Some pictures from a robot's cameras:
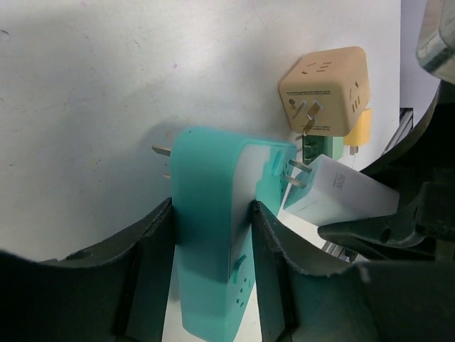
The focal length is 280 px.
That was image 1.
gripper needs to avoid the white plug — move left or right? left
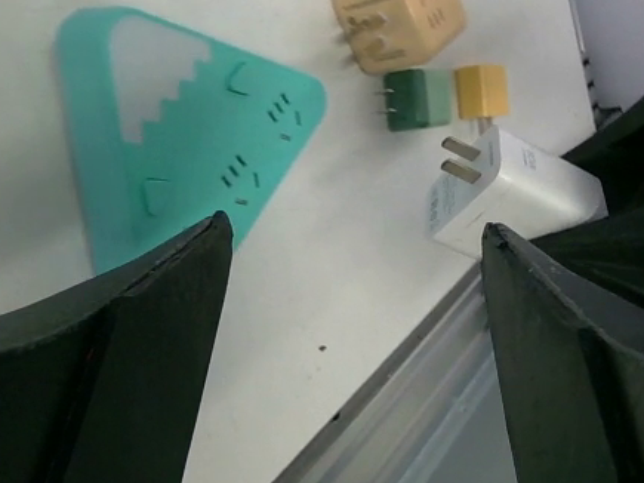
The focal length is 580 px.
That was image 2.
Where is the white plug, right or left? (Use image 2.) right
